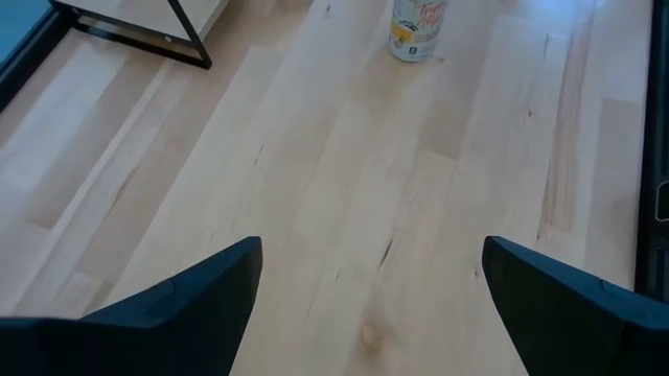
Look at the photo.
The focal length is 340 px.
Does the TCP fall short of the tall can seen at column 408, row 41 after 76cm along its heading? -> no
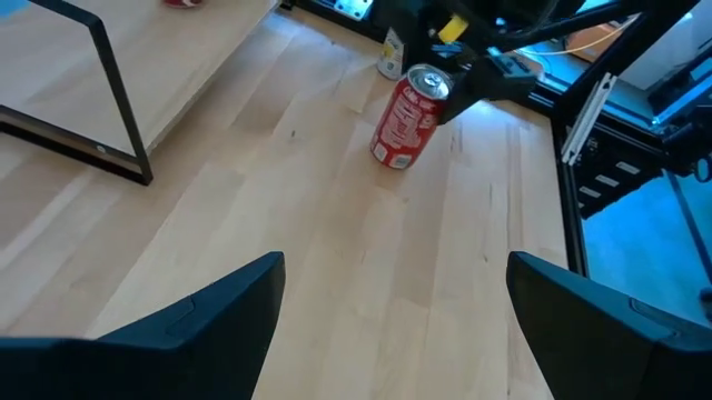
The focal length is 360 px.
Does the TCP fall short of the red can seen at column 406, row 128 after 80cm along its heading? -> no
